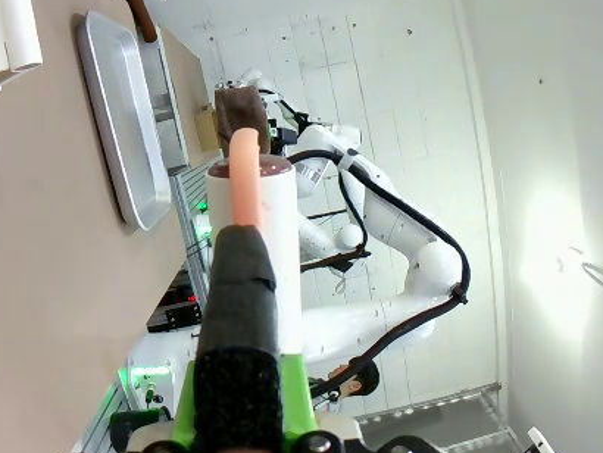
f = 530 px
depth of the surface at x=553, y=6
Tell me briefly. Looks like 2.42 m.
What's the z-distance of the surface at x=541, y=308 from the camera? Tell me briefly. Its depth is about 3.41 m.
How far is the surface at x=477, y=34 beyond the surface at x=589, y=265 as seen from the camera? Tell me briefly. Around 0.83 m deeper.
Tell me the distance from the camera to the surface at x=414, y=2. Tell me briefly. Roughly 3.83 m.
camera to the surface at x=518, y=330 distance pls
Tell me briefly. Around 3.88 m.
